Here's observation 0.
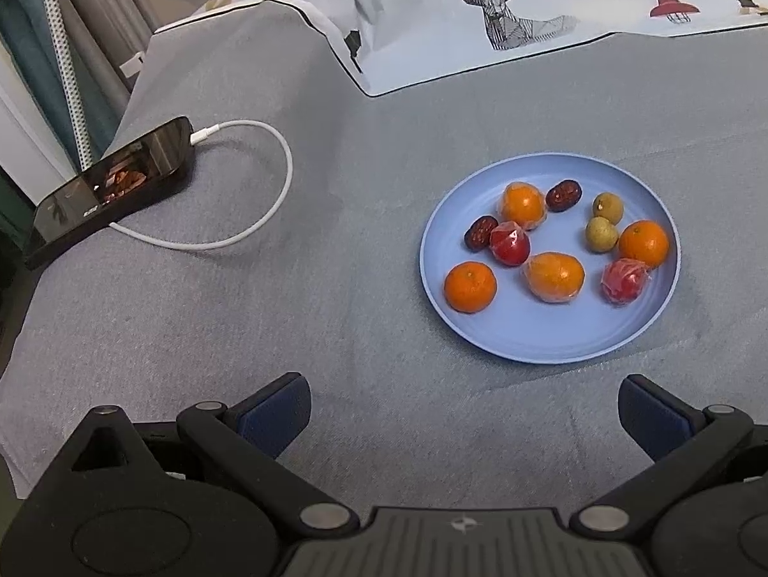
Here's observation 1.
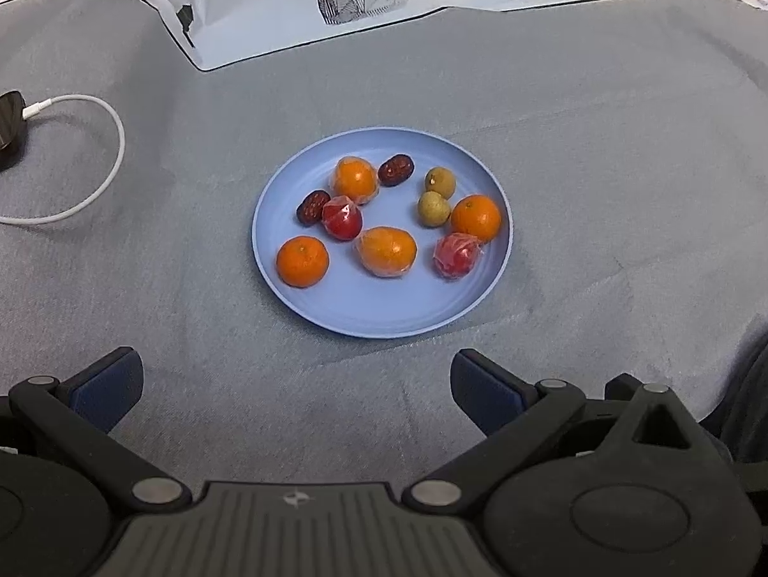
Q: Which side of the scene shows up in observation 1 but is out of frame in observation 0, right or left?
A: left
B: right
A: B
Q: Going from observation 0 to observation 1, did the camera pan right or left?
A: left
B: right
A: B
